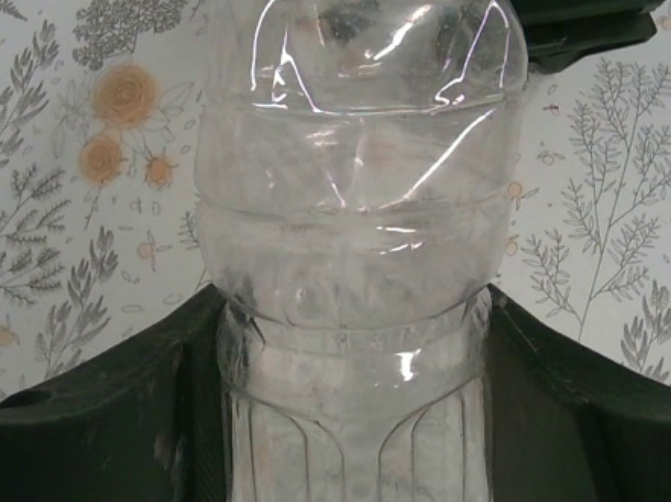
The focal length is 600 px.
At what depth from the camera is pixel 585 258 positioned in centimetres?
33.2

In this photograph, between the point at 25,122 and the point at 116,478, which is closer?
the point at 116,478

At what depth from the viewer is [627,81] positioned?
337 mm

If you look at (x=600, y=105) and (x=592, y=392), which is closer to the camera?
(x=592, y=392)

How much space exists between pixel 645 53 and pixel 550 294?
6.08 inches

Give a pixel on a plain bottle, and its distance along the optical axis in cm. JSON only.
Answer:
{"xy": [359, 229], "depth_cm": 9.9}

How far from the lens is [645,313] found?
326 mm

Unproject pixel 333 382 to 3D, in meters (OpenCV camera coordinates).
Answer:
(0.000, 0.024, 0.109)

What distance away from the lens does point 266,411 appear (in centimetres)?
11.2

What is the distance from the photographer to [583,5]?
0.763 ft

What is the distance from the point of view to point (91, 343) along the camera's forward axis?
35.8 centimetres

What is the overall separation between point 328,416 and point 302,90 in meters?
0.058

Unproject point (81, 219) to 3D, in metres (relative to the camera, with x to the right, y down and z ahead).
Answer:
(-0.154, -0.020, 0.365)

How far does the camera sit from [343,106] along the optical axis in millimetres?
95

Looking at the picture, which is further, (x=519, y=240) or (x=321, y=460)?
(x=519, y=240)

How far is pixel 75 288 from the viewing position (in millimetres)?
361

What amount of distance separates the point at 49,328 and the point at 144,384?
313mm

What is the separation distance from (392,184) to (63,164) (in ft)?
1.073
